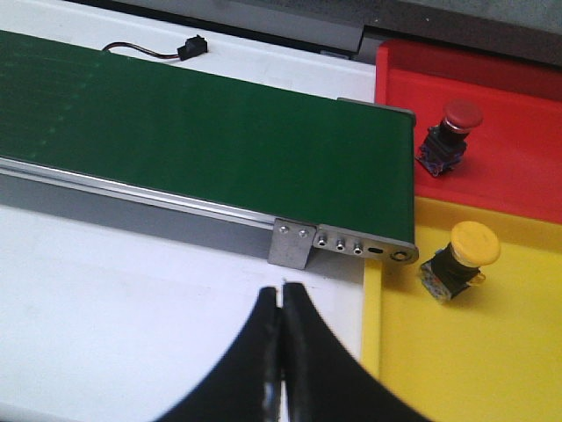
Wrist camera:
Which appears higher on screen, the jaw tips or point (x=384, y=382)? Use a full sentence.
In the photo, the jaw tips appear higher than point (x=384, y=382).
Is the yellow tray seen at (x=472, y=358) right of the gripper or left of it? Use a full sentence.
Measured against the claw, the yellow tray seen at (x=472, y=358) lies right.
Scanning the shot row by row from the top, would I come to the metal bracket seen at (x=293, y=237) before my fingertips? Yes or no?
Yes.
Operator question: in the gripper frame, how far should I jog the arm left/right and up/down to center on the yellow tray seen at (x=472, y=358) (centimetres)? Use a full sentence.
To center the yellow tray seen at (x=472, y=358) on the tool axis, the gripper moves 15.3 centimetres right and 17.2 centimetres down.
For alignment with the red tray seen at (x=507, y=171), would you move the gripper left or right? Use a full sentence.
From the hand's current position, the red tray seen at (x=507, y=171) is to the right.
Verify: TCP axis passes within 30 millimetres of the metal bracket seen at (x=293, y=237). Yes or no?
no
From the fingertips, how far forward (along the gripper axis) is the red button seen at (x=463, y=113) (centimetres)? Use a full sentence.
The approach depth from the fingertips to the red button seen at (x=463, y=113) is about 32.0 centimetres.
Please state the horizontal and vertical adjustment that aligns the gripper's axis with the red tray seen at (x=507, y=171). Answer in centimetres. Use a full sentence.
In the gripper frame, pointing the fingers straight at the red tray seen at (x=507, y=171) calls for a shift of 24.8 centimetres right and 6.8 centimetres down.
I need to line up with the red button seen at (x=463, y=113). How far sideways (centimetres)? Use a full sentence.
Laterally, the red button seen at (x=463, y=113) lies away from the gripper tips by 17.1 centimetres right.
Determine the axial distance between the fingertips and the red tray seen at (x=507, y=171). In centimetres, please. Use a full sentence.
The remaining forward travel before the fingers are even with the red tray seen at (x=507, y=171) is 36.5 centimetres.
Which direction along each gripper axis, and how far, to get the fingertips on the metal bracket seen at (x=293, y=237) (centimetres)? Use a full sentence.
In the end effector's own frame, reaching the metal bracket seen at (x=293, y=237) takes a move of 0.8 centimetres right, 7.8 centimetres down and 21.6 centimetres forward.
